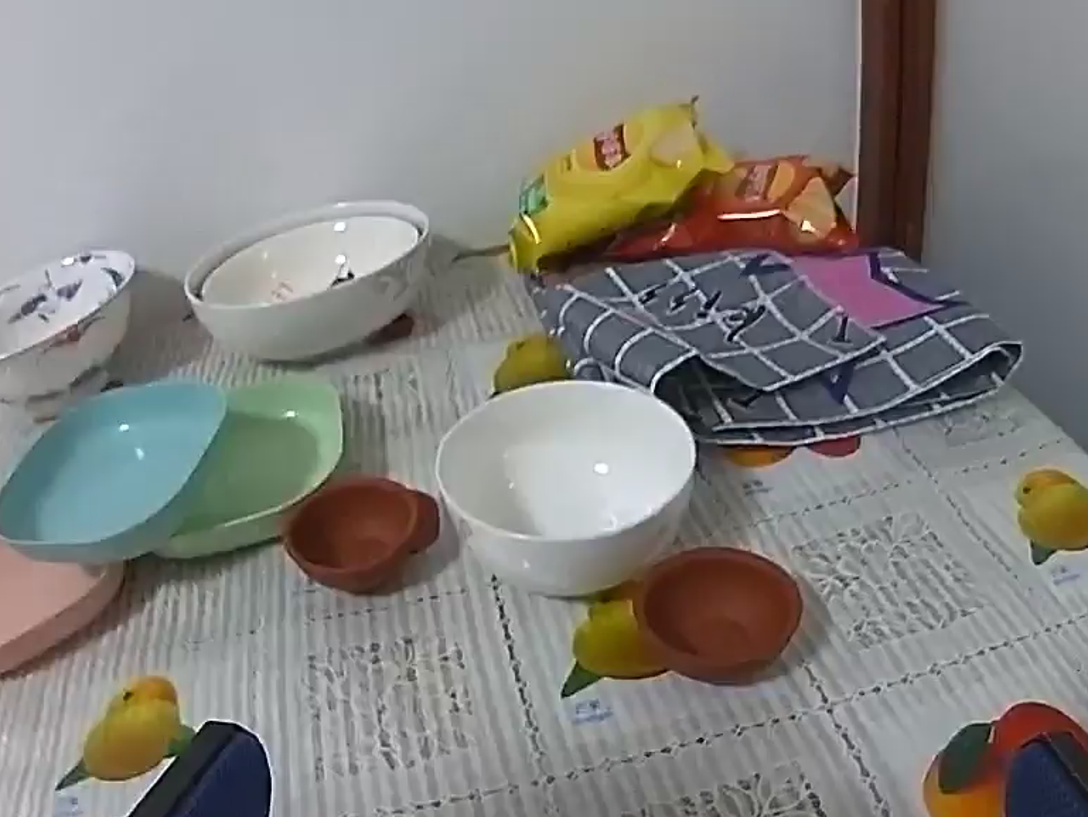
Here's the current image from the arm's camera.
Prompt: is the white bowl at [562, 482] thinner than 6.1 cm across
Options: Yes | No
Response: No

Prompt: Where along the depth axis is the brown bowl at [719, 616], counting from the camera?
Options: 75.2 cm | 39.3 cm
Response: 39.3 cm

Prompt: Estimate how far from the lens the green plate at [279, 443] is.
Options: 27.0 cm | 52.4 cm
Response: 52.4 cm

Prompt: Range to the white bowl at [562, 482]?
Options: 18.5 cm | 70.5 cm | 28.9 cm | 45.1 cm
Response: 45.1 cm

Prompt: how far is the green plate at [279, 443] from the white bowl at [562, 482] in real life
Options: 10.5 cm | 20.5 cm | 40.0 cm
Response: 20.5 cm

